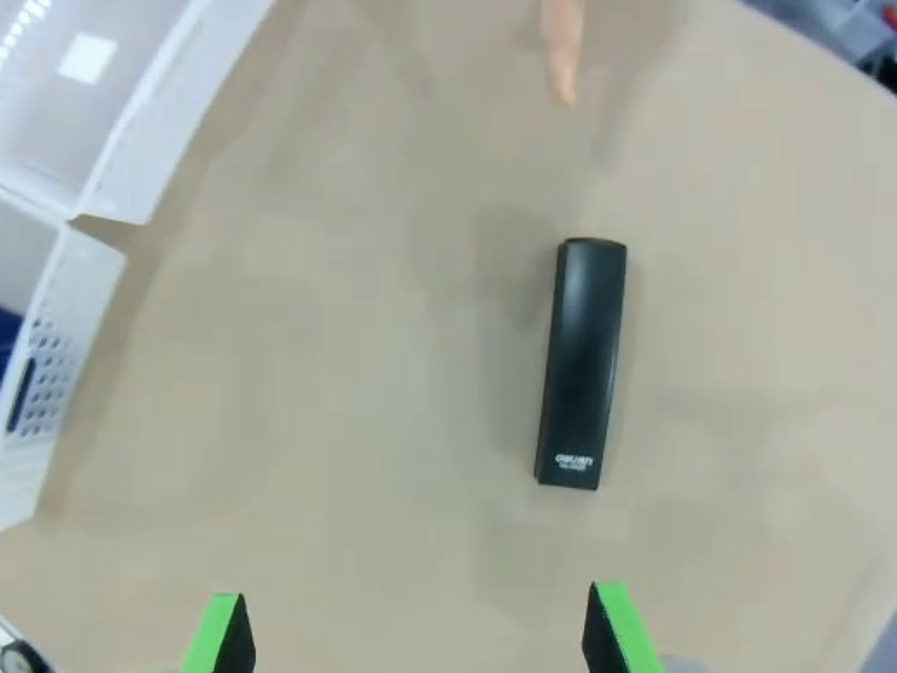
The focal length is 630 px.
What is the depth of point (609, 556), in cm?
30.7
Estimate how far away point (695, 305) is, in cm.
29.3
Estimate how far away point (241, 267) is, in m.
0.341
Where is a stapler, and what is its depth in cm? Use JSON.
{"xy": [581, 360], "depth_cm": 26.2}
